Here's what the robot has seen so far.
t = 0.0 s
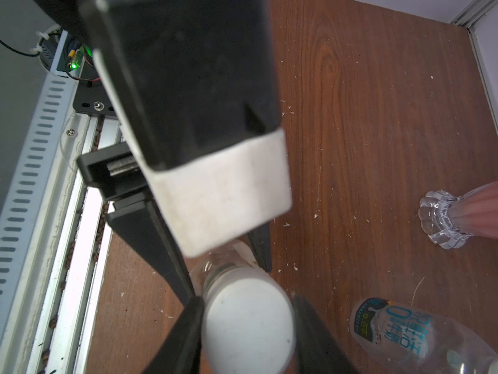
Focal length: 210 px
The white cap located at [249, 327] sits 9 cm from the camera.
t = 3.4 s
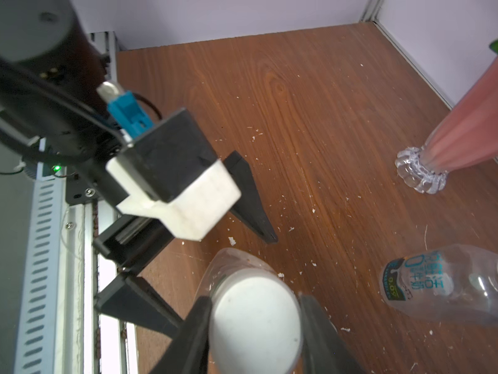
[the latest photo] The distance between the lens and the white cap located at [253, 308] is 9 cm.
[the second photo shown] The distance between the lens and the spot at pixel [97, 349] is 25 cm.
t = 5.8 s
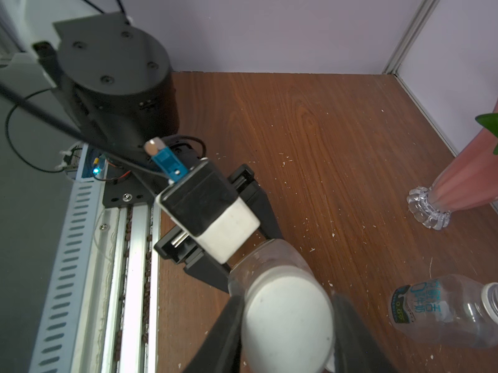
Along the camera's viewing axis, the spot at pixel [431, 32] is 53 cm out.
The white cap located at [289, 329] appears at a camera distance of 8 cm.
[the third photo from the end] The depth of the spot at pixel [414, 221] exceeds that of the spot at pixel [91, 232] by 12 cm.
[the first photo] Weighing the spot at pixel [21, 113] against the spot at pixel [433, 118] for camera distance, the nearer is the spot at pixel [21, 113].
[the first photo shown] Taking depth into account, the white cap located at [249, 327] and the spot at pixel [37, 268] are 30 cm apart.
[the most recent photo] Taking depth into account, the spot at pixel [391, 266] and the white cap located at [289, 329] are 37 cm apart.
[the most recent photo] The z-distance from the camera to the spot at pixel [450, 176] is 30 cm.
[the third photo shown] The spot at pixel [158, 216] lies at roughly 37 cm from the camera.
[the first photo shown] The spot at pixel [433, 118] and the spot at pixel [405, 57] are 15 cm apart.
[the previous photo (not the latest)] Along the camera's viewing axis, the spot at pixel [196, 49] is 51 cm out.
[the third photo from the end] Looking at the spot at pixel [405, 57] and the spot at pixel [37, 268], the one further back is the spot at pixel [405, 57].
